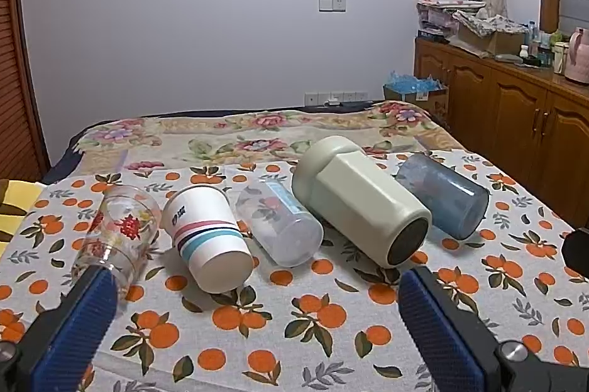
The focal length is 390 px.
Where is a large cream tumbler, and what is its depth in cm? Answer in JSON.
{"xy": [359, 209], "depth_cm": 33.8}
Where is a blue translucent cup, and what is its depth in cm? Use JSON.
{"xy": [444, 195], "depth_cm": 37.2}
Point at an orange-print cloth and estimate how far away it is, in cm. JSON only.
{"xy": [262, 375], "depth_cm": 24.4}
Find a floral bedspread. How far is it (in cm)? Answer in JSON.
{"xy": [262, 137], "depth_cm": 135.4}
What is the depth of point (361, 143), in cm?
130.9
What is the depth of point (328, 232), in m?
0.403
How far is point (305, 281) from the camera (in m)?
0.335
